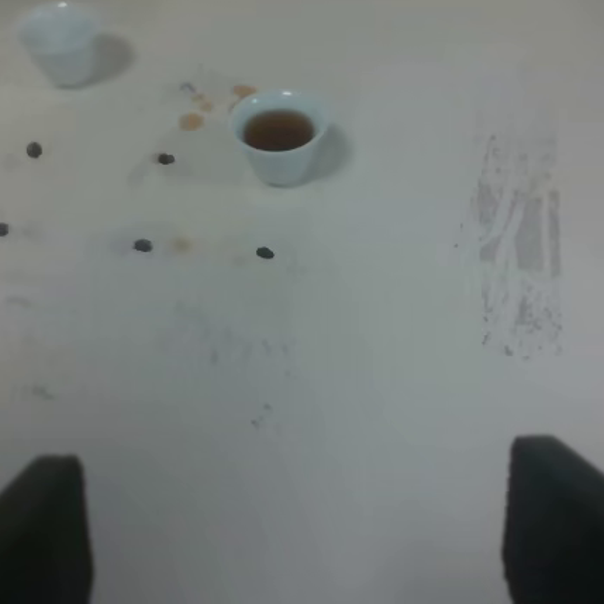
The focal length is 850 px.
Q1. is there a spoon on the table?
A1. No, there's no spoon in view.

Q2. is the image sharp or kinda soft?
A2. It's fairly soft and a bit hazy, with little fine detail.

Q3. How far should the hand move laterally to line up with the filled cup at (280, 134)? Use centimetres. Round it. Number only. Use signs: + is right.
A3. +2

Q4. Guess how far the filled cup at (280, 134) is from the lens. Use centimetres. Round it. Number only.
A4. 52

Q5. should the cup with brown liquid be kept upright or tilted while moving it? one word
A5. Upright

